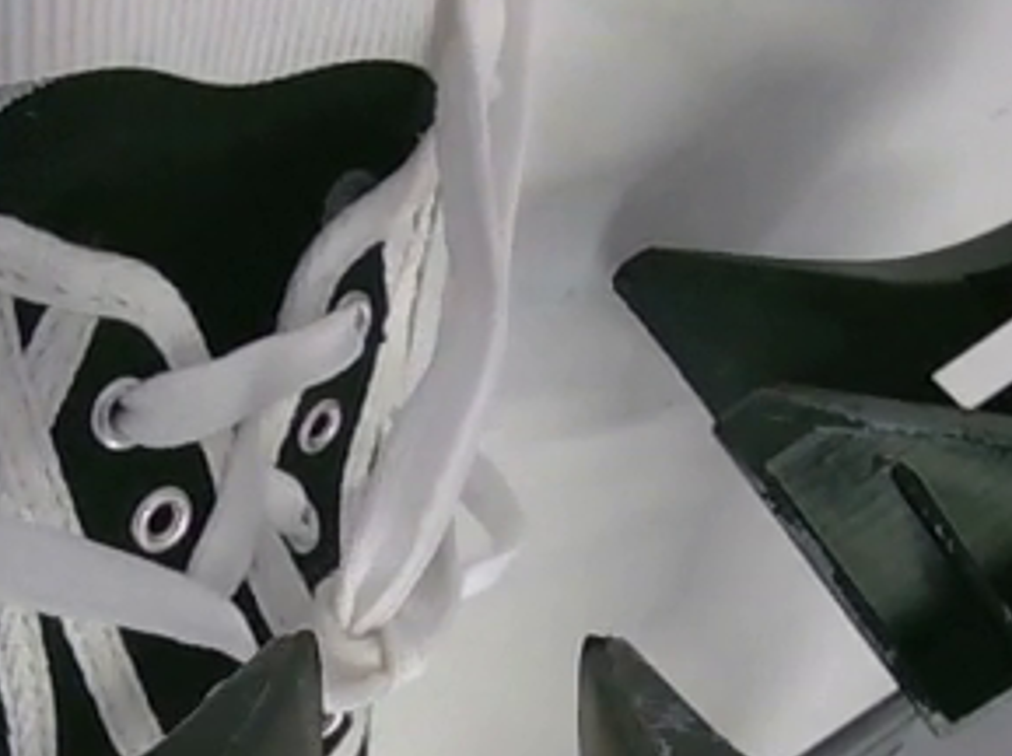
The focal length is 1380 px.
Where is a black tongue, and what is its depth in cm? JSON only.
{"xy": [208, 183], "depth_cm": 16.6}
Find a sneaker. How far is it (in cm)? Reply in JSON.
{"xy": [145, 43], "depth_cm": 14.9}
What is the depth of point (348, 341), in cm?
18.8
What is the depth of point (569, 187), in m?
0.29
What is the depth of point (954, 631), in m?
0.28
